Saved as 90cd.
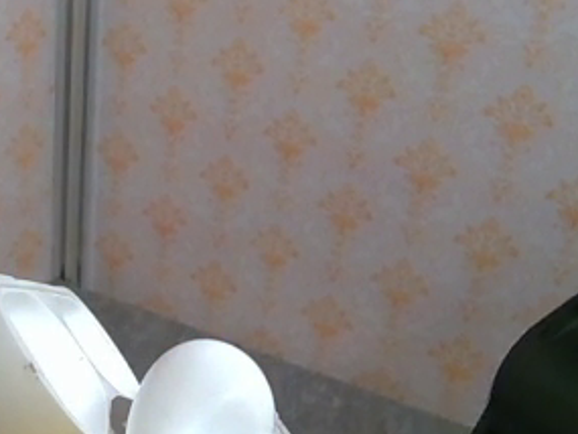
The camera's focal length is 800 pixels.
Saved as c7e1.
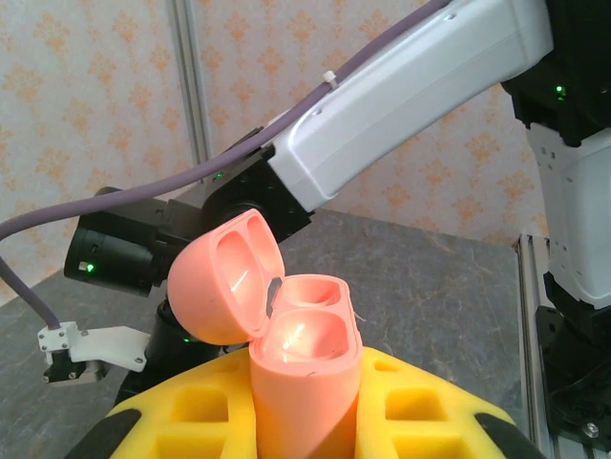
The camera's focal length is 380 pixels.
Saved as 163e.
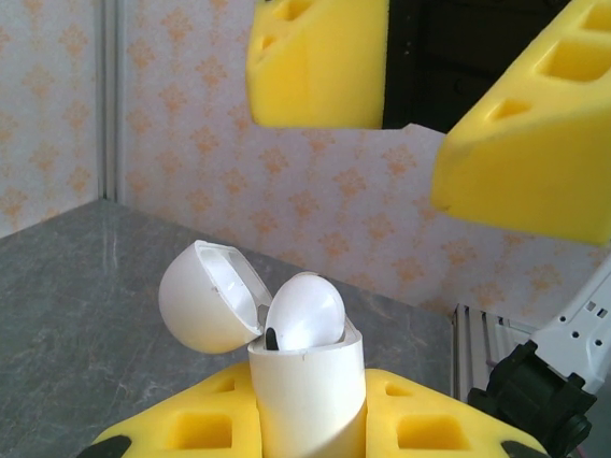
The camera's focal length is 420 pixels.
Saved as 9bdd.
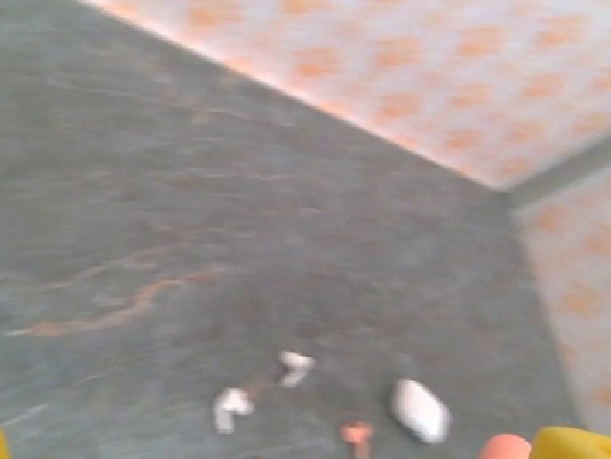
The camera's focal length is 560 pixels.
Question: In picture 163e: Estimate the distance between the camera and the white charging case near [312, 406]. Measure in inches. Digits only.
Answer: 2.7

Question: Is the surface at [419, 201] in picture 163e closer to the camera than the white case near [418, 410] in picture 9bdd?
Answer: No

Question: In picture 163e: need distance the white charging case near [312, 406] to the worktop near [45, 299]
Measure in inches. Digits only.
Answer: 23.6

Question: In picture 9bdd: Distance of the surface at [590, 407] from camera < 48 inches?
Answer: Yes

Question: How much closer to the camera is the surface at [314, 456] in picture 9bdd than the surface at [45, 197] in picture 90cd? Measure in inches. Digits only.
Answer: 19.1

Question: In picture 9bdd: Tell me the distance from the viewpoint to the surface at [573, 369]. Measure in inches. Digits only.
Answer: 33.5

